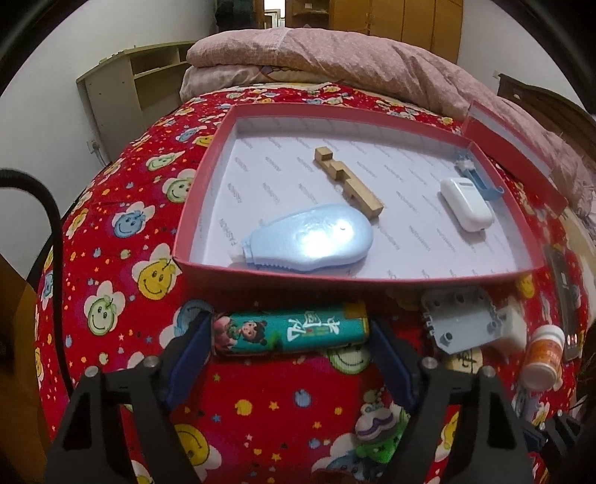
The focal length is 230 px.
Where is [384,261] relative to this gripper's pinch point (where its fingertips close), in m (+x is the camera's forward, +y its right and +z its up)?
(0.005, 0.061, 0.030)

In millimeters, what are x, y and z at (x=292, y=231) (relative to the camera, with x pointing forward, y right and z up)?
(129, 2, 13)

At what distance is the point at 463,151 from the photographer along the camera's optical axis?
0.196 m

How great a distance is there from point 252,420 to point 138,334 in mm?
82

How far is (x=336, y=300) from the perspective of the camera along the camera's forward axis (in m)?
0.121

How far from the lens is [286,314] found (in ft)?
0.364

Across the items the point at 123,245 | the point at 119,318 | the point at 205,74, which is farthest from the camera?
the point at 205,74

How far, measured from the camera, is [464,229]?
0.152 meters

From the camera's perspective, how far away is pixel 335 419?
0.092 m

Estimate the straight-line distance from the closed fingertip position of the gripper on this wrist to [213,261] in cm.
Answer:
5.4

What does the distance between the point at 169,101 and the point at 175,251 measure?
2.048 metres

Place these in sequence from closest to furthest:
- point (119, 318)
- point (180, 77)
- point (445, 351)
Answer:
point (445, 351) → point (119, 318) → point (180, 77)

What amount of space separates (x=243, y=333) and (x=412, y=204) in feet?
0.514

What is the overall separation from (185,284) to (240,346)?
0.052 metres

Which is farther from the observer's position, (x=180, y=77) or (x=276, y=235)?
(x=180, y=77)

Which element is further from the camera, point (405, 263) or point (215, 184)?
point (215, 184)

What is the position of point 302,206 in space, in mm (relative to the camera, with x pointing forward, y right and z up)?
(155, 10, 33)

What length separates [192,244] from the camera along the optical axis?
0.390 feet

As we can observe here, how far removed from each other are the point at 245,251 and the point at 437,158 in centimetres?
23.5

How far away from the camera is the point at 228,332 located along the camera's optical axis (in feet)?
0.341

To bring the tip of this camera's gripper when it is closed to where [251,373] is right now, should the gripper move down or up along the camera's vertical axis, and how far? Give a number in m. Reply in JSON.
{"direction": "down", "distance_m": 0.026}

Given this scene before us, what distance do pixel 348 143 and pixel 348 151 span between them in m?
0.016

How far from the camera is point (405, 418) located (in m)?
0.087

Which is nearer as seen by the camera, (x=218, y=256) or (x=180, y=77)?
(x=218, y=256)

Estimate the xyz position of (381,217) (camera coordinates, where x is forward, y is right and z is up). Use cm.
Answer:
(15.3, 6.6, 2.6)

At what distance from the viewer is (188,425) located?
0.088 meters

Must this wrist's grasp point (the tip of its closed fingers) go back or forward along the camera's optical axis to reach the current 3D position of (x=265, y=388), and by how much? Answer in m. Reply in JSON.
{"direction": "back", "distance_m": 0.029}
